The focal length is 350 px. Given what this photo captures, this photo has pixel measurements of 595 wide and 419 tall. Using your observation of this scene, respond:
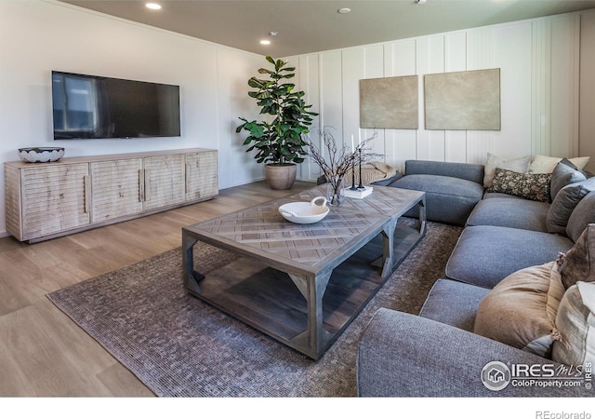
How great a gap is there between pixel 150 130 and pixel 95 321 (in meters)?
3.13

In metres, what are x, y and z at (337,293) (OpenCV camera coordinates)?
(0.26, 0.55, 2.29)

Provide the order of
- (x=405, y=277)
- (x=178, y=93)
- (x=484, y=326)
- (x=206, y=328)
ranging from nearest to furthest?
(x=484, y=326) → (x=206, y=328) → (x=405, y=277) → (x=178, y=93)

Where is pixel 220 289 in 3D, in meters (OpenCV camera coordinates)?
(-0.52, 0.54, 2.36)

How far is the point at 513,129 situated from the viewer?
4.55 m

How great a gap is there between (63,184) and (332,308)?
3008 millimetres

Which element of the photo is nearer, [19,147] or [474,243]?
[474,243]

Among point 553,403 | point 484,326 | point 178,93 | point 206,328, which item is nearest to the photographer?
point 553,403

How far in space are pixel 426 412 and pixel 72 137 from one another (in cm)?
423

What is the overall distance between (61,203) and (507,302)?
387 cm

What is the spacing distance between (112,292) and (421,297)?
6.78 feet

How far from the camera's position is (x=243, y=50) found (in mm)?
5965

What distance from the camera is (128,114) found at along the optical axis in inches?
169

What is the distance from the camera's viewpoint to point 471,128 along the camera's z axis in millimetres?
4785

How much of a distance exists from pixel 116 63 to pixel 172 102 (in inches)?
31.1

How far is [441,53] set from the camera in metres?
4.88

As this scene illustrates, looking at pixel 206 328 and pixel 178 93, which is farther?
pixel 178 93

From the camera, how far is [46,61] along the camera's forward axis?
3699 millimetres

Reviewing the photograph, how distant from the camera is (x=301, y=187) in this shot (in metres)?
6.17

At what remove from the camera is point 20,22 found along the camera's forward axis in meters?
3.48

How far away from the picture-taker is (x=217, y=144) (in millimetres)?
5832

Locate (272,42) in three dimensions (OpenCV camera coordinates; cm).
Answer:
(-38, -257, 537)

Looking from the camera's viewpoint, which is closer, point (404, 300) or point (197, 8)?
point (404, 300)
